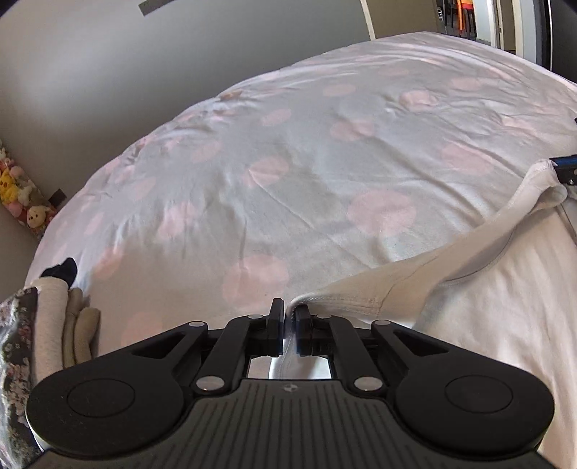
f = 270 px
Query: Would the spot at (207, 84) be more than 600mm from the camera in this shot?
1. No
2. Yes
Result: 2
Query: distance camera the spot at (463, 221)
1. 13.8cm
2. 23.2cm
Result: 2
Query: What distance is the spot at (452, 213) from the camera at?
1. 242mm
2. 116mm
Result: 1
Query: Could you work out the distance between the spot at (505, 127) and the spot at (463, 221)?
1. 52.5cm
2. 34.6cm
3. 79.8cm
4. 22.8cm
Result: 4
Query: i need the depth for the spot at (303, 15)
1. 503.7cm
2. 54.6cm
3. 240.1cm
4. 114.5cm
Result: 4
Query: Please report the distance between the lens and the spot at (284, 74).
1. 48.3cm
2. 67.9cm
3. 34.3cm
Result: 2
